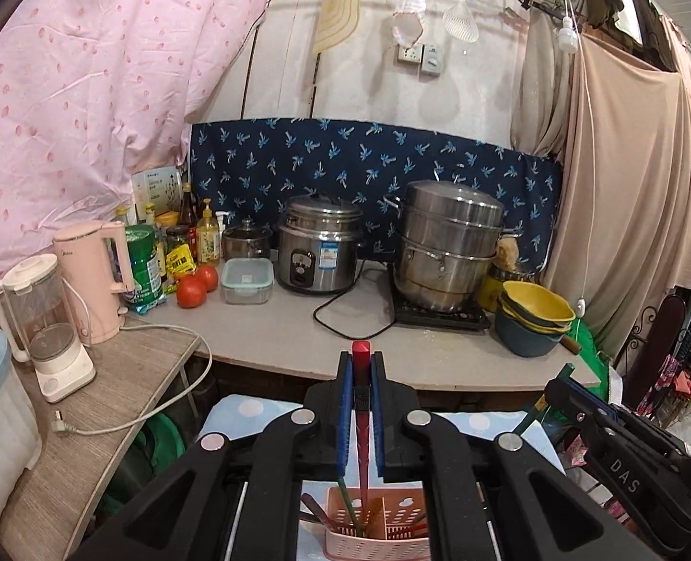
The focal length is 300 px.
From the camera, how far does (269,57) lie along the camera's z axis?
90.1 centimetres

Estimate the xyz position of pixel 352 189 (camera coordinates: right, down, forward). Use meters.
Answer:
(0.022, -0.319, 1.006)

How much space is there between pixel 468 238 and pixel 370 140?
503 millimetres

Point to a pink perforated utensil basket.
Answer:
[378,544]

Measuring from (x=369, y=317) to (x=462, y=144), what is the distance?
68.4 centimetres

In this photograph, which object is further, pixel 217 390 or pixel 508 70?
pixel 508 70

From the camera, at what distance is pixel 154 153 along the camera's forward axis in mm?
801

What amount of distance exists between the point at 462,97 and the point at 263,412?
4.017 feet

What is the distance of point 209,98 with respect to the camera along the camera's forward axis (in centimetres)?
96.8

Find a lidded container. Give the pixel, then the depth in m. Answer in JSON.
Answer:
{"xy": [247, 281], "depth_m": 0.757}

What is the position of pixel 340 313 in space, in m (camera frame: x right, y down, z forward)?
(-0.015, 0.088, 0.797)

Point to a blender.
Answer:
(49, 326)

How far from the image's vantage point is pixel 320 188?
1.017 metres

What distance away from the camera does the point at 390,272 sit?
100.8cm

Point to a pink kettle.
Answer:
(95, 283)

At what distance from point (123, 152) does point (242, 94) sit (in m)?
0.543

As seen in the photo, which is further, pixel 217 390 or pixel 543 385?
pixel 217 390

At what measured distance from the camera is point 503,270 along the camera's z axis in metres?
0.847

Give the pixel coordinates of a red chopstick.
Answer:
[362,451]

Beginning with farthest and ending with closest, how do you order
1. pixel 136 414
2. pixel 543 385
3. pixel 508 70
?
pixel 508 70 > pixel 543 385 > pixel 136 414

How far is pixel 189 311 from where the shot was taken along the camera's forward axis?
701mm

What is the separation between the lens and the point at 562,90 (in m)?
0.703

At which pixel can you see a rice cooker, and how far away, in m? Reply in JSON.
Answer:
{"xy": [319, 250], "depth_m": 0.791}
